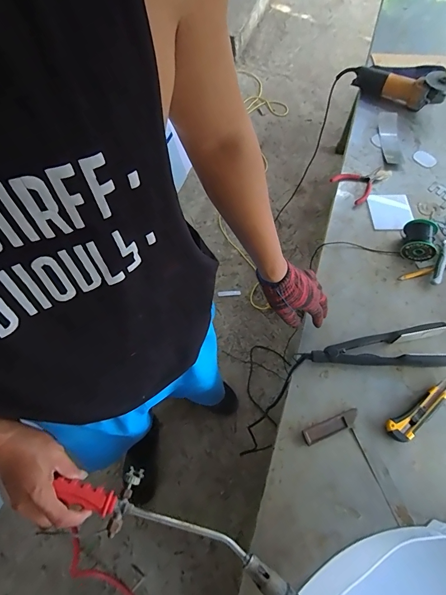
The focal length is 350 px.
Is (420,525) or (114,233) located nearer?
(114,233)

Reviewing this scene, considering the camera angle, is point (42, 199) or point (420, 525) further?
point (420, 525)

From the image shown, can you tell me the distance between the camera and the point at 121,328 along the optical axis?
1.131 ft

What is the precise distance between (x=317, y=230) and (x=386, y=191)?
2.964ft

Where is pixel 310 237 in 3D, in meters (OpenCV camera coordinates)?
(0.455, -0.315, 1.799)

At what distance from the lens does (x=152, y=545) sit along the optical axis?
1.213 metres

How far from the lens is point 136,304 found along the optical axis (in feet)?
1.094

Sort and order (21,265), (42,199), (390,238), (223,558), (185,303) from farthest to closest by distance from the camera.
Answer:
(223,558), (390,238), (185,303), (21,265), (42,199)

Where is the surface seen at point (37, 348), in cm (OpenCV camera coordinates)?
(-15.4, 4.2, 29.9)

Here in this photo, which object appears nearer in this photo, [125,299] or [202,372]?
[125,299]

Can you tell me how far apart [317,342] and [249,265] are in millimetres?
980

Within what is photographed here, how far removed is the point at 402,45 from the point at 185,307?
133.9cm

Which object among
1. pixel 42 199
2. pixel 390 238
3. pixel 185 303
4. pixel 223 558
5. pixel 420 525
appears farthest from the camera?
pixel 223 558

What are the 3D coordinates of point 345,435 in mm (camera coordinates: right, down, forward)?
(221, 246, 637)

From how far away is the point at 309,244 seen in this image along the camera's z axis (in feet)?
5.924

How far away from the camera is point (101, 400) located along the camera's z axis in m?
0.406

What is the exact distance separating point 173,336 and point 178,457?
1.048m

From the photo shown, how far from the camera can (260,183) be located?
0.466 metres

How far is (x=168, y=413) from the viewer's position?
136.1cm

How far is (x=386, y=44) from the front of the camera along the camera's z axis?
116.2 centimetres

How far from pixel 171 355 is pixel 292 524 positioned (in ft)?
1.202

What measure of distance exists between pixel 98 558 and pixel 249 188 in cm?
129.1

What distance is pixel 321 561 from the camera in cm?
56.3
